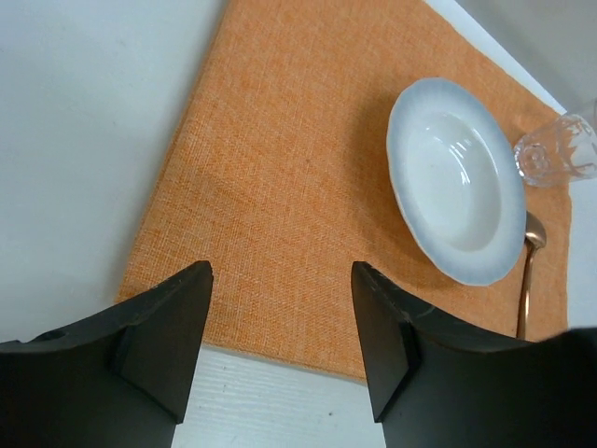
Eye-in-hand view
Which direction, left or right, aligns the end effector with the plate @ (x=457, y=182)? right
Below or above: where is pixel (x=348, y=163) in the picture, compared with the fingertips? above
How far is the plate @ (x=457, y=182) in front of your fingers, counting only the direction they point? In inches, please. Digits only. 6.7
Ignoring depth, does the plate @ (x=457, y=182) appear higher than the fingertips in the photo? yes
